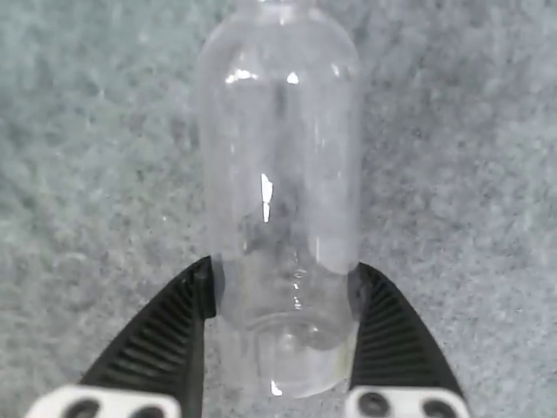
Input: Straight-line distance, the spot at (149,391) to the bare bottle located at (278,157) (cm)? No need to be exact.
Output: Approx. 7 centimeters.
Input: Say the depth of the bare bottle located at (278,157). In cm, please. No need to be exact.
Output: Approx. 12 centimeters.
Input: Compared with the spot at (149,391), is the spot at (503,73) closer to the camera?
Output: Nope.
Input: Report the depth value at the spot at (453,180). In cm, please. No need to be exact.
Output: Approx. 14 centimeters.
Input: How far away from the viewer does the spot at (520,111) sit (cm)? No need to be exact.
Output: Approx. 14 centimeters.
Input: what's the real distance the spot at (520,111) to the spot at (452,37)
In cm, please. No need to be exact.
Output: Approx. 4 centimeters.
